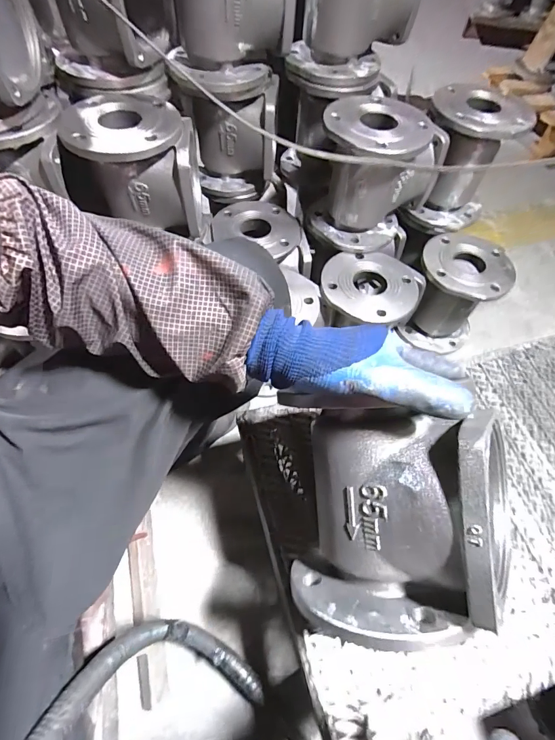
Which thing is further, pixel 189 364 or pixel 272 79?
pixel 272 79

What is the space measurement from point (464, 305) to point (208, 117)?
602 millimetres

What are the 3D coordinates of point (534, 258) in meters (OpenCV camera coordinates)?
(0.708, -0.307, 1.005)

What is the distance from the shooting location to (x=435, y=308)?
2.455ft

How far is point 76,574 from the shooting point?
308 millimetres

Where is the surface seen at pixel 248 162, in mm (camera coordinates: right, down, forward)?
(-58, -422, 742)

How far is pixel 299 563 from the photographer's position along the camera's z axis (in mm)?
377

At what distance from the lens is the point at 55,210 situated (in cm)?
24.5

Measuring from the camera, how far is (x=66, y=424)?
0.309 m

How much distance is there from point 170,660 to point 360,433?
51.6cm

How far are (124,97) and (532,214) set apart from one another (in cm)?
114.6

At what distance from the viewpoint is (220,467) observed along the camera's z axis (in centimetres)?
68.5

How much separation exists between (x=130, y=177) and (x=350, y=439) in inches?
21.16

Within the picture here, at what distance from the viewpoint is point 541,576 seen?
44.2 centimetres

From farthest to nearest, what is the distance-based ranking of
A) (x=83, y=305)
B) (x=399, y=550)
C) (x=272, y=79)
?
1. (x=272, y=79)
2. (x=399, y=550)
3. (x=83, y=305)

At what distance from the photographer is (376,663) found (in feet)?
1.286

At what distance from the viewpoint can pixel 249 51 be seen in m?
0.615

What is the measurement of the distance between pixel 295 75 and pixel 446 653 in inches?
35.10

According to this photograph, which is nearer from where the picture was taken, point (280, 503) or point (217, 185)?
point (280, 503)

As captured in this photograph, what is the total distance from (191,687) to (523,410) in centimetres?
64.6

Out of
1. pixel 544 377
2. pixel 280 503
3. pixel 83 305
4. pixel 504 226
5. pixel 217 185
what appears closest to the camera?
pixel 83 305

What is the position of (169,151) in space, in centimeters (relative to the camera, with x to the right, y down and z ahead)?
(-16.4, -33.3, 55.6)

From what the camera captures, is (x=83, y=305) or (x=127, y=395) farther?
(x=127, y=395)
